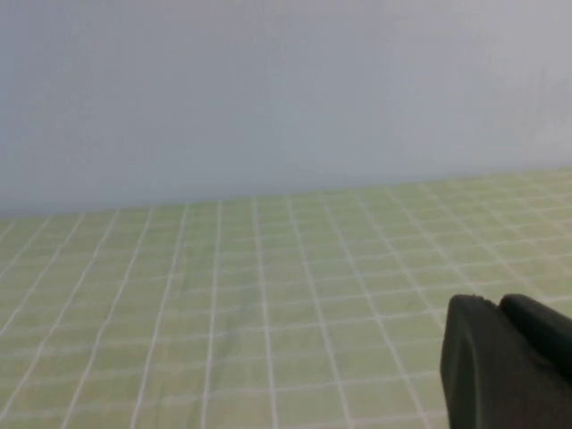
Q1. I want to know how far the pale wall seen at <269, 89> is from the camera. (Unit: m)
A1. 0.711

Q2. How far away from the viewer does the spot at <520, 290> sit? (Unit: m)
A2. 0.476

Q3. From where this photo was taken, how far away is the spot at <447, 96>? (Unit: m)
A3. 0.737

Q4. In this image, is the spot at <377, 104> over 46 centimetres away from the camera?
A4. yes

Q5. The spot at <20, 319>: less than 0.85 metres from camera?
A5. yes

